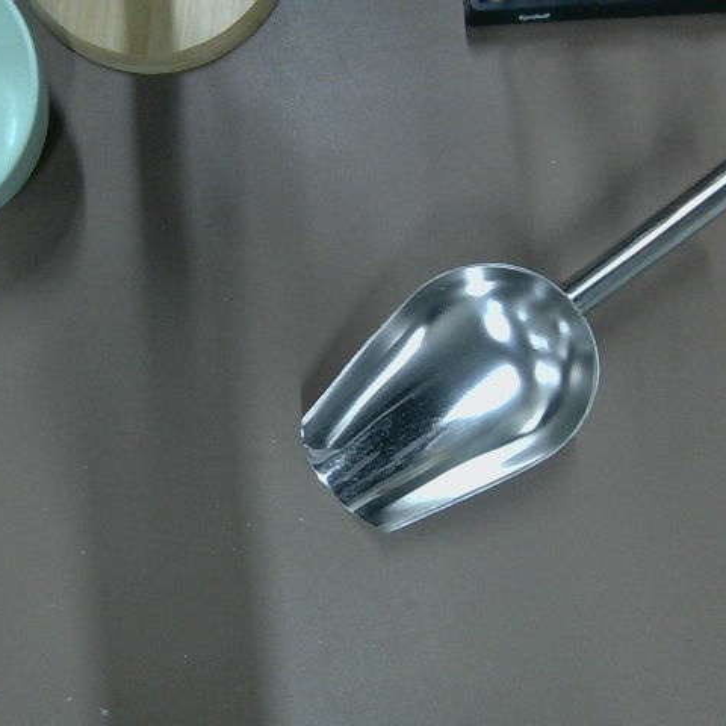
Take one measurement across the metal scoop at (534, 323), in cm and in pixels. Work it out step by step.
Real size ≈ 7.8 cm
Opposite edges: (505, 264), (583, 420)
Size in the image = √((583 - 505)² + (420 - 264)²) = 174 px
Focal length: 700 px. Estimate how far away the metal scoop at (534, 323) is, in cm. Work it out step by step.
Depth = focal length · real size / size in the image = 700 · 7.8 / 174 = 31.4 cm
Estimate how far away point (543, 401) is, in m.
0.330
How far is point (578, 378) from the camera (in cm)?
31.8
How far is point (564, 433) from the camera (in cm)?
31.8
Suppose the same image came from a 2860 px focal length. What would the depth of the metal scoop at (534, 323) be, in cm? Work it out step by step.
Depth = focal length · real size / size in the image = 2860 · 7.8 / 174 = 128.2 cm
